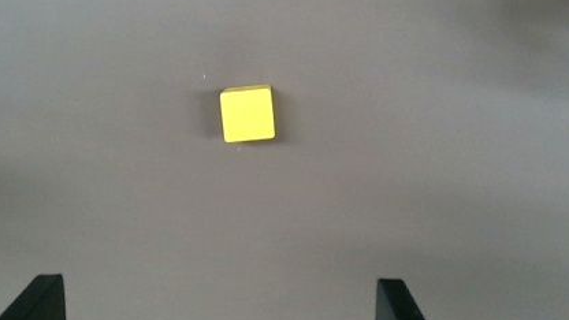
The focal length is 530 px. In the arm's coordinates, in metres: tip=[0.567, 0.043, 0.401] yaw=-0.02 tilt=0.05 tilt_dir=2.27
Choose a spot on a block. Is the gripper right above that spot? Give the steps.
Block: pixel (246, 107)
Spot straight below the gripper: (257, 131)
Error right in the image ≈ -0.010 m
Error up in the image ≈ 0.024 m
Image right, in the arm's axes = (cos(yaw), sin(yaw)) = (cos(-0.02), sin(-0.02)) = (1.000, -0.020)
Image up, in the arm's axes = (-sin(yaw), cos(yaw)) = (0.020, 1.000)
Move = error right × image right + error up × image up = -0.010 × (1.000, -0.020) + 0.024 × (0.020, 1.000) = (-0.010, 0.024) m
Target = tip + move = (0.567, 0.043) + (-0.010, 0.024) = (0.557, 0.067) m
Length of the move = √((-0.010)² + 0.024²) = 0.026 m
Lined up (within 0.02 m)? 0.026 ≥ 0.02, so no
